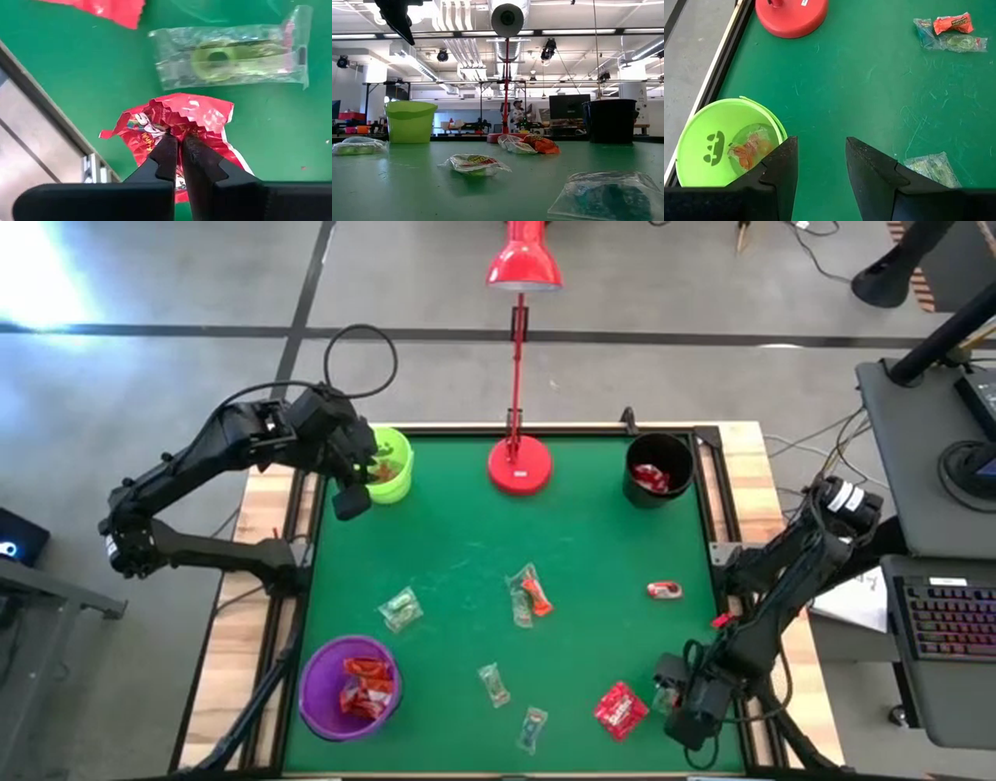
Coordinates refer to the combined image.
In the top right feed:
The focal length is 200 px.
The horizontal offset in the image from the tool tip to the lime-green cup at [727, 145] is 14.9 centimeters left.
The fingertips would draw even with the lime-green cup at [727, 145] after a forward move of 22.4 centimeters.
